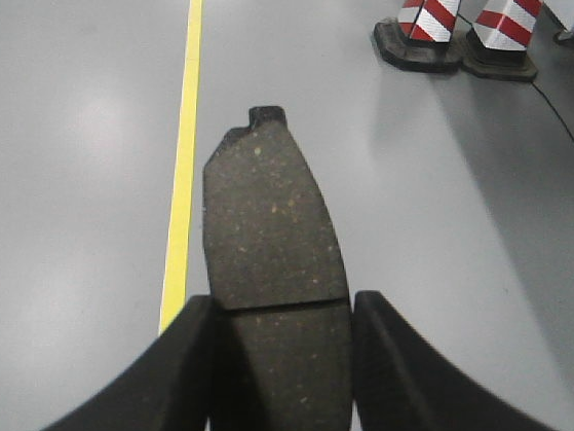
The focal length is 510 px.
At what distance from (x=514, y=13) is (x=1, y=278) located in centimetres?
213.1

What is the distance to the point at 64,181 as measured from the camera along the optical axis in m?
1.451

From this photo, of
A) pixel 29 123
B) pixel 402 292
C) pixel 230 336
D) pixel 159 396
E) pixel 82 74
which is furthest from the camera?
pixel 82 74

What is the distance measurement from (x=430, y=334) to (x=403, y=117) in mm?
924

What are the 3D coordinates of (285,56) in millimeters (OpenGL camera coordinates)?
(-4, 663, -2087)

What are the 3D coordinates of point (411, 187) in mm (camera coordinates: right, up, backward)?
(414, 93, -1687)

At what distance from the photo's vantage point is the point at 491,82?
7.283 feet

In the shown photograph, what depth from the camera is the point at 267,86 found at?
6.319 feet

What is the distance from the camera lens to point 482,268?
4.951ft

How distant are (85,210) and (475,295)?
1112 millimetres

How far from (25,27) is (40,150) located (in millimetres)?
716

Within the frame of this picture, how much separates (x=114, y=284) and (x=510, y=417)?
127.7 centimetres

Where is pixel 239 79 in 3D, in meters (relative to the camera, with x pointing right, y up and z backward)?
(-0.181, 0.521, -1.927)

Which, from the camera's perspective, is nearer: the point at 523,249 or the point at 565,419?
the point at 565,419

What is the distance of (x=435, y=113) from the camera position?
1.993 meters

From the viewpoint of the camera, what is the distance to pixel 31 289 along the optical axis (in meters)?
1.221

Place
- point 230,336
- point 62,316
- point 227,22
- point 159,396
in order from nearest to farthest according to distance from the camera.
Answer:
1. point 159,396
2. point 230,336
3. point 62,316
4. point 227,22

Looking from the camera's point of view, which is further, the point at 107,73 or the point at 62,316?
the point at 107,73

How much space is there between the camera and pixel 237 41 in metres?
2.099

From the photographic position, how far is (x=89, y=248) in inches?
52.03

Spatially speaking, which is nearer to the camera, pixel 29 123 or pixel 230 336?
pixel 230 336

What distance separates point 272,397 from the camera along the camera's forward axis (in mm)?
125

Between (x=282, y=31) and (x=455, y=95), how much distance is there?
79.4cm
